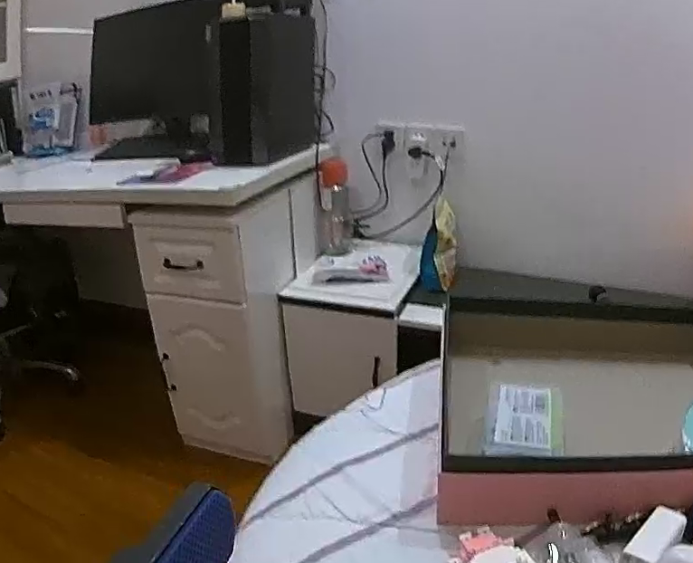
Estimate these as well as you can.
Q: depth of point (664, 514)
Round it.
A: 0.28 metres
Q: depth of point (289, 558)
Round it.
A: 0.31 metres
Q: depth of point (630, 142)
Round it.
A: 1.28 metres
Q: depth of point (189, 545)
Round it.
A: 0.09 metres
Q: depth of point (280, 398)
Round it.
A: 1.43 metres
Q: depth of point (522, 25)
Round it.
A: 1.28 metres
